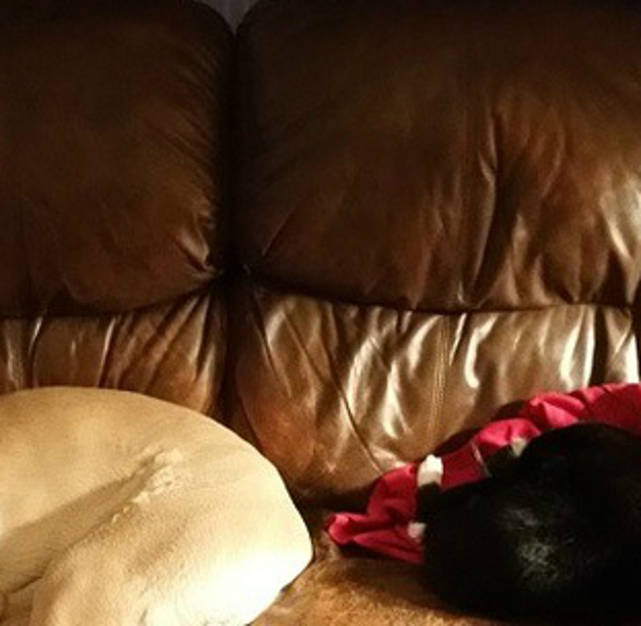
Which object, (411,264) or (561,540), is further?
(411,264)

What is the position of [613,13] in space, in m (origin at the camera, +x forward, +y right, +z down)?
(2.37, 0.48, -0.50)

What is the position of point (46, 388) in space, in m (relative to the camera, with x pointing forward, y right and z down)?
(2.18, -0.44, 0.12)

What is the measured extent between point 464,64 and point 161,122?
50cm

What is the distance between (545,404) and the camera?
87.3 inches

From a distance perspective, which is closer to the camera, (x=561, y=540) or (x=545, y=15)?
(x=561, y=540)

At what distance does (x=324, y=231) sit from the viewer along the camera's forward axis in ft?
7.41

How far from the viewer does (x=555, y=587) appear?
6.10 feet

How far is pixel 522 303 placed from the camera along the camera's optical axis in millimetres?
2299

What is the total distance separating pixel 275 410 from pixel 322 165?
0.41 metres

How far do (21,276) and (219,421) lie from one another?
1.35ft

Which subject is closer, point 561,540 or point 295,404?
point 561,540

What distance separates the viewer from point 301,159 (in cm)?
227

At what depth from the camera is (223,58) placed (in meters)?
2.37

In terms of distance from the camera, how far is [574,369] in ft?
7.53

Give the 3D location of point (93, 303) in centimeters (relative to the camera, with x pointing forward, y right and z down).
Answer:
(226, -37, -2)

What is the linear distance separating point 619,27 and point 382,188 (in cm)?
49

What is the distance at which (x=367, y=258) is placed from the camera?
2.26 meters

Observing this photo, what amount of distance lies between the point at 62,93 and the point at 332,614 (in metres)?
0.95

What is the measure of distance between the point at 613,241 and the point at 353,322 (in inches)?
17.1

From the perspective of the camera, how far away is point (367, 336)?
2.30 meters
